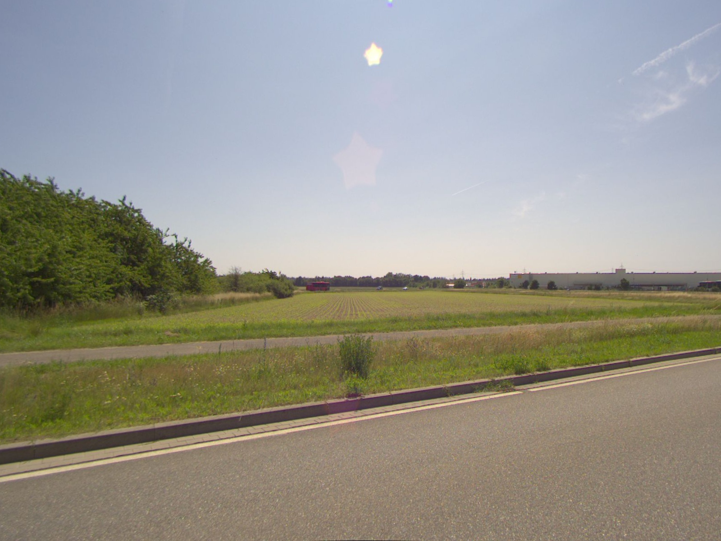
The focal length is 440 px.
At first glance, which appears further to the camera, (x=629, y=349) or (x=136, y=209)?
(x=136, y=209)

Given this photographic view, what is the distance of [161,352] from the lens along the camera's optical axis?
10.9 metres

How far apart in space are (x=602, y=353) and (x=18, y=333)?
15260mm

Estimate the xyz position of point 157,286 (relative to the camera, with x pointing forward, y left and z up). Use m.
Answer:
(32.04, 14.51, -1.13)

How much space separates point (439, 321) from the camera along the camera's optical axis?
17.9 meters

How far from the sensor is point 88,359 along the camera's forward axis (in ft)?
31.1

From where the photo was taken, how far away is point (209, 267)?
135 ft

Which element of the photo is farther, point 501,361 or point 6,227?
point 6,227

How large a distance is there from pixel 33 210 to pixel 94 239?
5.45 metres

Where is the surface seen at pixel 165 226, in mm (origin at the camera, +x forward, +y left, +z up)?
(42571, 18530, 3969)

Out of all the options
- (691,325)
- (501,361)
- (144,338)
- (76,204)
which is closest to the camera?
(501,361)

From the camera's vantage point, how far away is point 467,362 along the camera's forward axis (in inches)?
336

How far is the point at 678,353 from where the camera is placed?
408 inches

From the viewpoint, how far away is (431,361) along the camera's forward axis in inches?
341

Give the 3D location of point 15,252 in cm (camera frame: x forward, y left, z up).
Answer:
(1725, 1323, 66)

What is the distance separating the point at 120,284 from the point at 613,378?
988 inches

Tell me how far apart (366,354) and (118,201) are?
30614 mm

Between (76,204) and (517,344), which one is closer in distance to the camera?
(517,344)

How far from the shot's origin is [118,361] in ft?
30.9

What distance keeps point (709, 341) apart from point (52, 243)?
2337 cm

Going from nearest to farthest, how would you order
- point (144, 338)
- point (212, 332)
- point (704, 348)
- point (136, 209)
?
point (704, 348), point (144, 338), point (212, 332), point (136, 209)

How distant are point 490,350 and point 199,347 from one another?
7.41 m

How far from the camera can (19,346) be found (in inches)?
451
